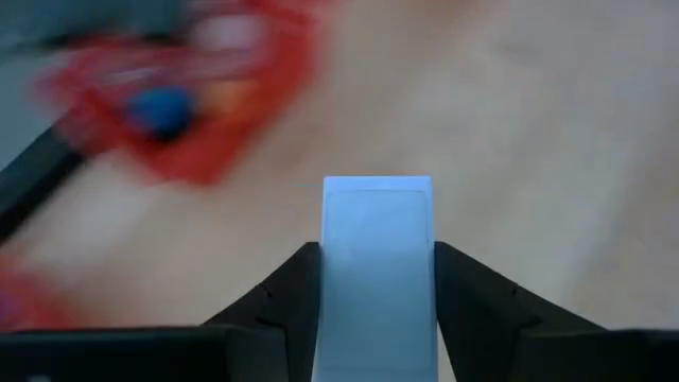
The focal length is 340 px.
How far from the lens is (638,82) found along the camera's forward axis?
220mm

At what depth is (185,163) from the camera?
188 millimetres

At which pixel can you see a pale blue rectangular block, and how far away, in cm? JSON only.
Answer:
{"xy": [377, 264], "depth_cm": 9.6}

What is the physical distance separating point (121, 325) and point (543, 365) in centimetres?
22.9

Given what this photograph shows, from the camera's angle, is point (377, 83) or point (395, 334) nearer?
point (395, 334)

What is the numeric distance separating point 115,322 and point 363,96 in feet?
0.698

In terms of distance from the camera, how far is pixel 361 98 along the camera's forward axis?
9.40 inches

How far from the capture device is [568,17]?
0.242 metres

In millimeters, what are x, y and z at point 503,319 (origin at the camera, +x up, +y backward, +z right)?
(-24, -65, 31)

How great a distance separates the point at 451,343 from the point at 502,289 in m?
0.025

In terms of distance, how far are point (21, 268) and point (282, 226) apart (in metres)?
0.176

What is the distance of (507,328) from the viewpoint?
6.4 cm

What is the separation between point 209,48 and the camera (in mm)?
233

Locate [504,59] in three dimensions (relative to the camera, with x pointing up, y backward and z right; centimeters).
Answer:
(9.3, -23.6, 11.2)

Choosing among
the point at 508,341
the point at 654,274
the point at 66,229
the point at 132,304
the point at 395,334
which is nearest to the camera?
the point at 508,341

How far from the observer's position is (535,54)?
235mm

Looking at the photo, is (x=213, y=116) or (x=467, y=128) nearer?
(x=213, y=116)

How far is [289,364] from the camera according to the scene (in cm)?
6.9
